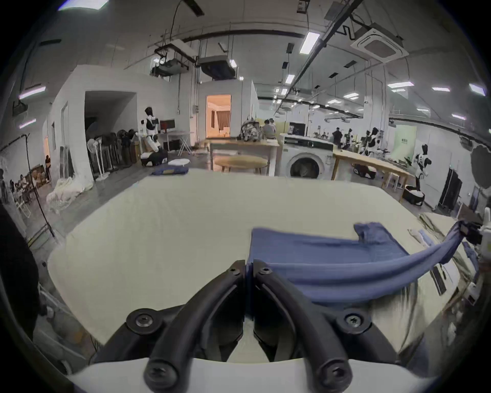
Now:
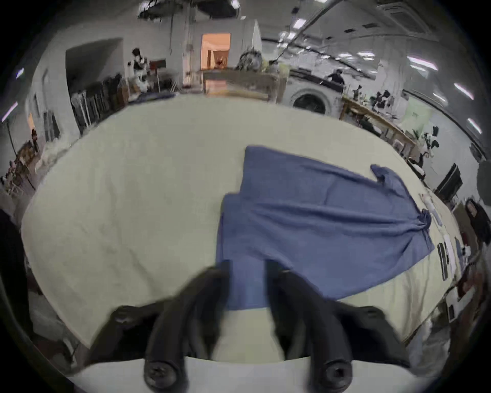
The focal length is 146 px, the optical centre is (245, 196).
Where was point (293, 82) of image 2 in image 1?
[289, 149]
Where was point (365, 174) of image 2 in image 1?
[347, 236]
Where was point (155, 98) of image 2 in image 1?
[170, 173]
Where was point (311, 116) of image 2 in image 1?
[305, 184]
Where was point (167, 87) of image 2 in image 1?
[176, 148]
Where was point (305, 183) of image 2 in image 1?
[295, 255]
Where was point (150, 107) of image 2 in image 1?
[171, 183]
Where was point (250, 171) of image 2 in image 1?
[257, 251]
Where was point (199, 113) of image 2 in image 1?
[214, 196]
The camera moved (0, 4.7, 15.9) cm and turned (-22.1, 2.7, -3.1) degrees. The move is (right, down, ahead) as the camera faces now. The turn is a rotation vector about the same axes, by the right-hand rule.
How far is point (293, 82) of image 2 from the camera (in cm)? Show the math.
Same point in image 1: (289, 149)
Lens distortion: too large to triangulate
Depth ≈ 102.6 cm
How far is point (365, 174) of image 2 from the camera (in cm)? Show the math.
Same point in image 1: (347, 236)
Lens distortion: too large to triangulate
Depth ≈ 36.0 cm
